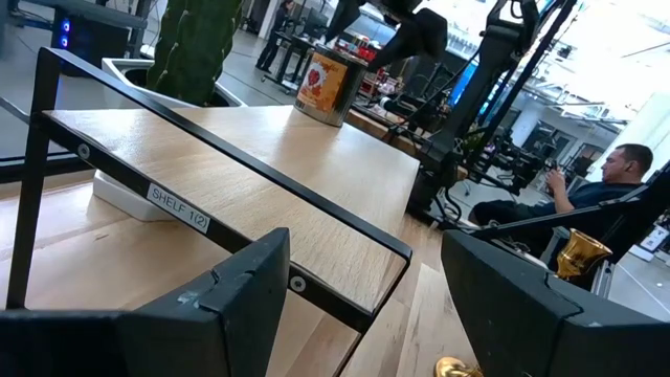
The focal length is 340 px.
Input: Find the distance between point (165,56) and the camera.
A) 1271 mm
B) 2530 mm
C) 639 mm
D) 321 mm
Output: D) 321 mm
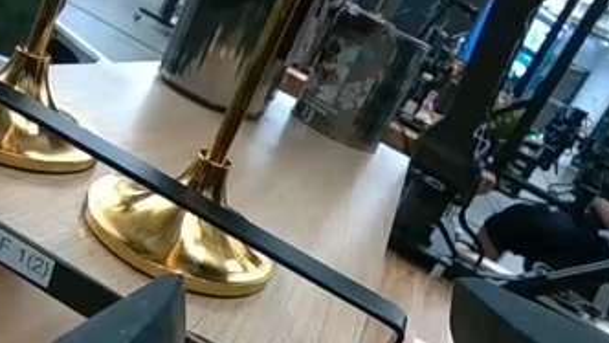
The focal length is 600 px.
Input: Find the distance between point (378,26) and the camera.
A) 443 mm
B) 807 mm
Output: A) 443 mm
